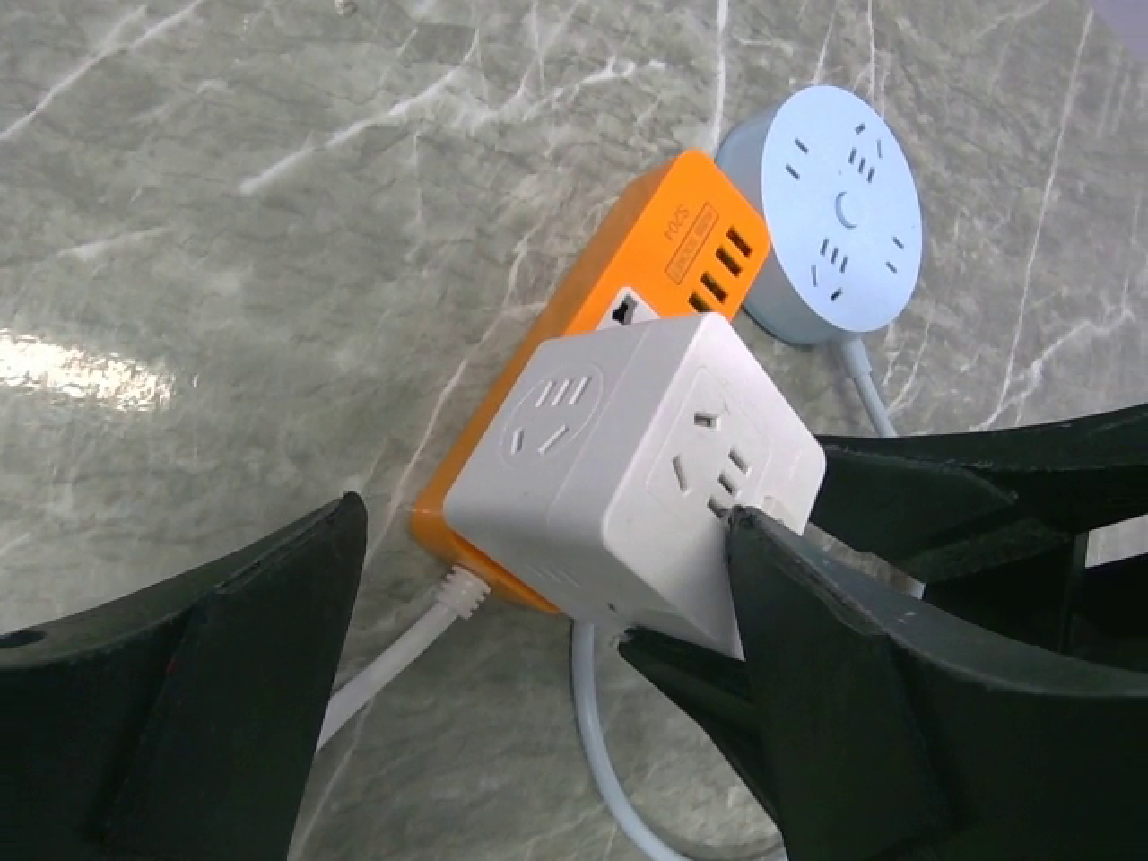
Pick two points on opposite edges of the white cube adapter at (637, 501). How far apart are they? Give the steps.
Real span ~ 8.0 cm
Edge pixels: (569, 614), (739, 337)
Span in pixels = sqrt((739 - 569)**2 + (614 - 337)**2) = 325 px
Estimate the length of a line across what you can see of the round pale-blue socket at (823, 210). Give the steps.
Real span ~ 9.7 cm
Edge pixels: (801, 92), (847, 337)
Span in pixels = sqrt((847 - 801)**2 + (337 - 92)**2) = 249 px
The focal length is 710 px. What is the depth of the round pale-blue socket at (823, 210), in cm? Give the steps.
Depth = focal length * real span / span in pixels = 710 * 9.7 / 249 = 27.7 cm
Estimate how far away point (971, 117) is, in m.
0.389
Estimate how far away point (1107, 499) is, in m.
0.156
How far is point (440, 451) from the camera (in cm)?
21.8
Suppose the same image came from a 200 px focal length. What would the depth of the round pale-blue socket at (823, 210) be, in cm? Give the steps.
Depth = focal length * real span / span in pixels = 200 * 9.7 / 249 = 7.8 cm
